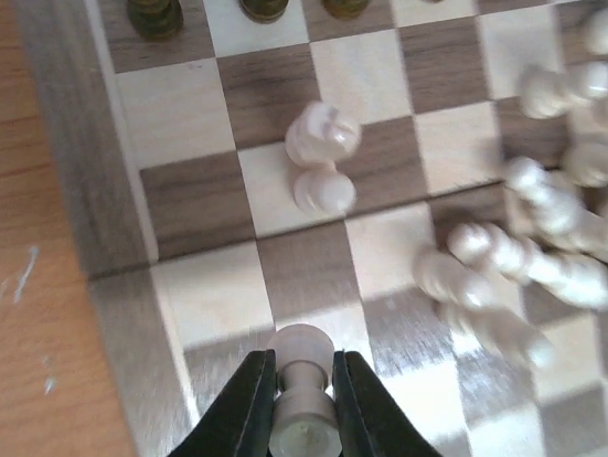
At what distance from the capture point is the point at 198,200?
0.136m

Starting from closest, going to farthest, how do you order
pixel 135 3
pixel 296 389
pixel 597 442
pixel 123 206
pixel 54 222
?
pixel 296 389
pixel 135 3
pixel 123 206
pixel 54 222
pixel 597 442

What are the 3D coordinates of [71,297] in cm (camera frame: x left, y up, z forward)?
(8.4, -2.5, 15.5)

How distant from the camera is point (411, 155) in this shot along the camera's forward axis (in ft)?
0.485

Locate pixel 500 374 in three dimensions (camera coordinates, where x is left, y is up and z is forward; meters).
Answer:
(-0.074, -0.055, 0.163)

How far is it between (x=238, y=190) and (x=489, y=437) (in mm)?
133

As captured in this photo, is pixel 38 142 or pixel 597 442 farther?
pixel 597 442

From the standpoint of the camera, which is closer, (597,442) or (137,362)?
(137,362)

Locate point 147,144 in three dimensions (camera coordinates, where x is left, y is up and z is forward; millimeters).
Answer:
(48, 26, 132)

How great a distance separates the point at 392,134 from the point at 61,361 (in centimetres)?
14.4

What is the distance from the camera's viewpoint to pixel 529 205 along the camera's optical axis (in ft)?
0.503

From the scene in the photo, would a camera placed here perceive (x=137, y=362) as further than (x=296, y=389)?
Yes

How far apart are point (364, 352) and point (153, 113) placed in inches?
4.15

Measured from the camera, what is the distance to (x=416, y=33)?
0.476 feet

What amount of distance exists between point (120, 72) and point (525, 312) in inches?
6.44

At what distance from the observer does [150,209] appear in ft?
0.437

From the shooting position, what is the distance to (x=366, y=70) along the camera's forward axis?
0.468ft

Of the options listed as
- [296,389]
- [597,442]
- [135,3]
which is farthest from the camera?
[597,442]

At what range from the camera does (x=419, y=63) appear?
0.146m

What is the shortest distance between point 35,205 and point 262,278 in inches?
3.34

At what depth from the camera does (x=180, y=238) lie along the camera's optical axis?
136mm

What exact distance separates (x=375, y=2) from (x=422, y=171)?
0.192 ft

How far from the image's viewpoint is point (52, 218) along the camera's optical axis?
0.152m
